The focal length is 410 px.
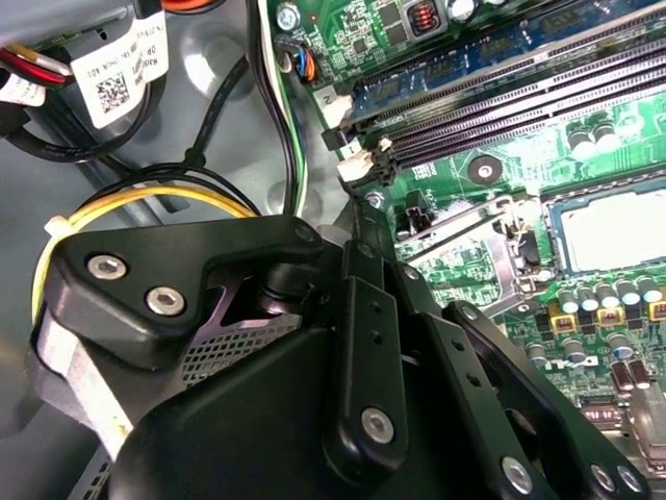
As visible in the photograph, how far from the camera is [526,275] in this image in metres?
0.171

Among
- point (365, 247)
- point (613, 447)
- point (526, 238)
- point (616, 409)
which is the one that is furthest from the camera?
point (616, 409)

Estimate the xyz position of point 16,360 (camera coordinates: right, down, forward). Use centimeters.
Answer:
(-10.9, 3.9, 14.0)

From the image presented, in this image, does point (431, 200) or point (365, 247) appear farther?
point (431, 200)

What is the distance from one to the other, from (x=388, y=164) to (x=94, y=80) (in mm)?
98

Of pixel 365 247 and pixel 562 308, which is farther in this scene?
pixel 562 308

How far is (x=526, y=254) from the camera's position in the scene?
167mm

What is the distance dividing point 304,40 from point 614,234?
0.423 ft

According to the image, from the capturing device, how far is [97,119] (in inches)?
2.89

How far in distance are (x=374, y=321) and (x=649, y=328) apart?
16.5cm

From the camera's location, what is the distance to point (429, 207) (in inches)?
6.53

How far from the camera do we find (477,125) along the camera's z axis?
0.136 metres

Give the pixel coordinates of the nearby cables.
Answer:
[157, 192]

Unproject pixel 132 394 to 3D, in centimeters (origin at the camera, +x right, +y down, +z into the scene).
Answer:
(-3.3, 2.4, 6.8)

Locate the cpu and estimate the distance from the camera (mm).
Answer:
(613,232), 148 mm

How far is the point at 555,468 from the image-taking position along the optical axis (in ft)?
0.282

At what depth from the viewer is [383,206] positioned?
0.170 meters

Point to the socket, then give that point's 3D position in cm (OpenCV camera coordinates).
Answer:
(520,245), at (7.6, -0.1, 16.5)

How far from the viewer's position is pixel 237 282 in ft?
0.335
